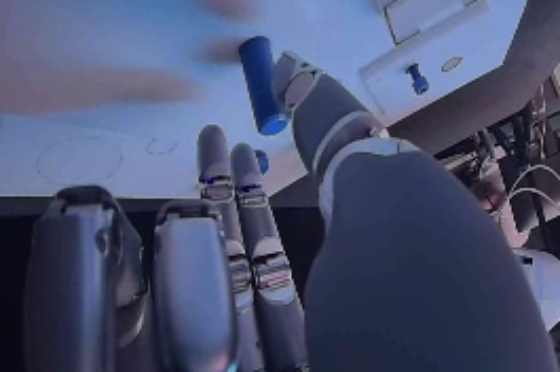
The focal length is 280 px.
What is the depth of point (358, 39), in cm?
17.8
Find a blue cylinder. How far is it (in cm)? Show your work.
Pixel: (254, 51)
Endpoints: (252, 39), (275, 134)
Size in the image = √((275 - 252)² + (134 - 39)²) = 98 px
Actual size ≈ 4.4 cm
Depth = focal length × actual size / size in the image = 280 × 4.4 / 98 = 12.6 cm
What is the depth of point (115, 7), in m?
0.09
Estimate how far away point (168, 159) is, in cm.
21.4
